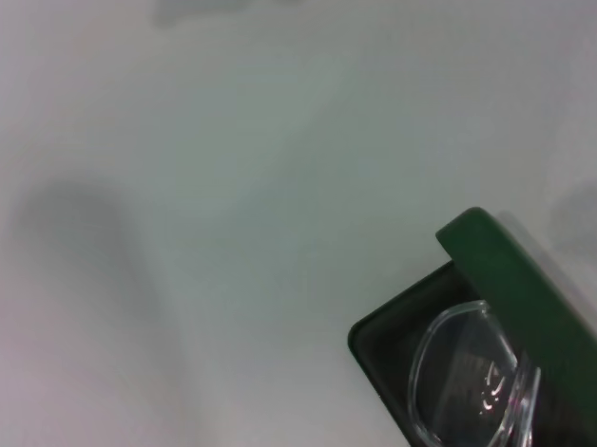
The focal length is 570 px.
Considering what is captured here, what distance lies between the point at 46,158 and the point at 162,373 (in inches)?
5.58

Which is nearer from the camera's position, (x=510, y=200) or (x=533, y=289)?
(x=533, y=289)

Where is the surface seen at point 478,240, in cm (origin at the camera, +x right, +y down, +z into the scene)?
(5.6, 0.5, 17.8)

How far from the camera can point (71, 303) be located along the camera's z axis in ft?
0.954

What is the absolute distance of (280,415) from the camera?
0.250 meters

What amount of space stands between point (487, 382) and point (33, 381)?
0.211 m

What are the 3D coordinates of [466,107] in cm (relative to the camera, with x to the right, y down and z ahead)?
(7.8, -5.4, 26.8)

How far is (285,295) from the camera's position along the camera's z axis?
10.42 inches

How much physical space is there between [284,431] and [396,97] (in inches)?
6.42

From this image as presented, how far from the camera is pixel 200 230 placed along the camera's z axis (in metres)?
0.286

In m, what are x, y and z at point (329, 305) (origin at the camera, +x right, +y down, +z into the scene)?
(0.014, 0.037, 0.258)

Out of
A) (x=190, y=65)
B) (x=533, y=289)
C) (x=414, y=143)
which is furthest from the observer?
(x=190, y=65)

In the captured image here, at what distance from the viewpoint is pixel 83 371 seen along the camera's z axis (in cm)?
27.8

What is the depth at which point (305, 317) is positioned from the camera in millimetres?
259

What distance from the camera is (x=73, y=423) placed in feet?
0.889

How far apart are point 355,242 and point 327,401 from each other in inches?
2.80

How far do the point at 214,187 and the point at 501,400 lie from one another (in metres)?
0.163

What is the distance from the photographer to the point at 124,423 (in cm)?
26.5

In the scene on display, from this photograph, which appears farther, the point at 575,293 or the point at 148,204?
the point at 148,204

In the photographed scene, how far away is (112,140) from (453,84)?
0.593ft

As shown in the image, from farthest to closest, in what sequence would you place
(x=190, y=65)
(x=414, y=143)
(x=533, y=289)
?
(x=190, y=65) > (x=414, y=143) > (x=533, y=289)

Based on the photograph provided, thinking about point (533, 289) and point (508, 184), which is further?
point (508, 184)

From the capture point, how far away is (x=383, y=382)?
23.7cm
